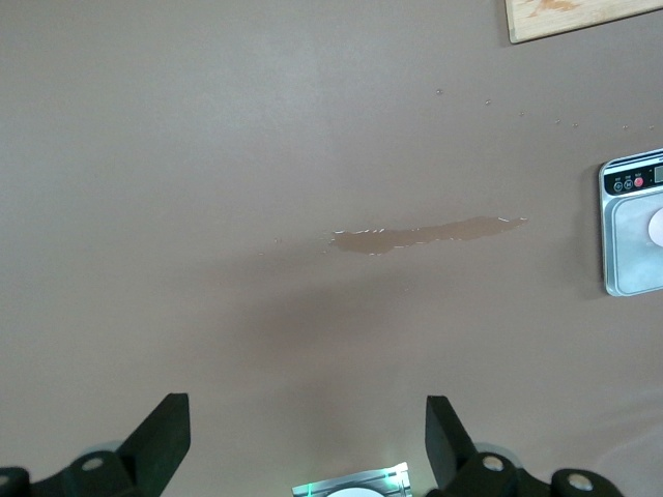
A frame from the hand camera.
- In this photo, does the surface at column 500, row 369 lie less than 40 centimetres from the point the shot was taken from?
[1] No [2] Yes
- 1
- which one is more distant the surface at column 114, row 466 or the surface at column 637, row 87
[1] the surface at column 114, row 466 [2] the surface at column 637, row 87
- 2
- Is the surface at column 81, row 410 in front of the surface at column 621, row 30, as seen from the camera?
[1] Yes [2] No
- 2
- How far into the scene is the surface at column 519, row 355, counting from the camera?
[1] 62.8 centimetres [2] 43.5 centimetres [3] 90.6 centimetres [4] 30.2 centimetres
- 1
- Could you estimate how far the surface at column 407, row 309 is from the camera?
[1] 125.7 centimetres [2] 86.8 centimetres [3] 59.9 centimetres [4] 182.0 centimetres
- 3
